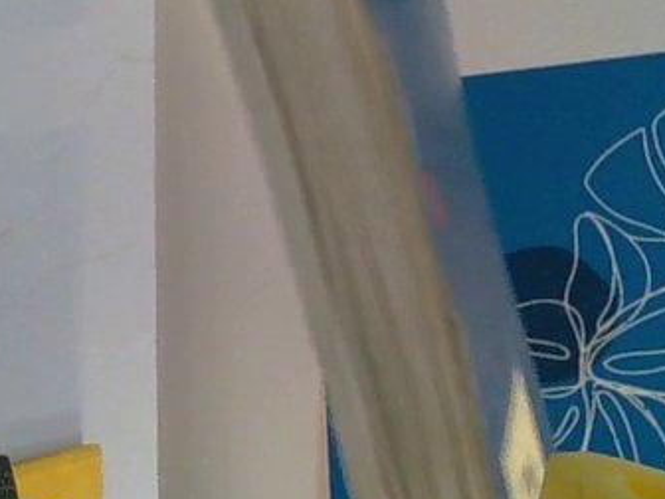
Looking at this photo, what's the depth of the spot at pixel (133, 50)? Tell me briefly. Answer: It's about 64 centimetres away.
How far do you reckon the spot at pixel (119, 202) is from the spot at pixel (133, 50)? Tell me briefly. Answer: It comes to 14 centimetres.
How far away from the viewer does the spot at pixel (121, 446) sit? Tell me briefly. Answer: That's 59 centimetres.
Does the spot at pixel (301, 448) lie beyond 160 centimetres of the camera? Answer yes or no. Answer: No.
Can you tell how far the spot at pixel (58, 0) is from the camera? Tell me briefly. Answer: Its depth is about 53 centimetres.
Distance to the spot at pixel (119, 202) exceeds distance to the spot at pixel (636, 488) by how much? Tell me briefly. Answer: Something like 52 centimetres.
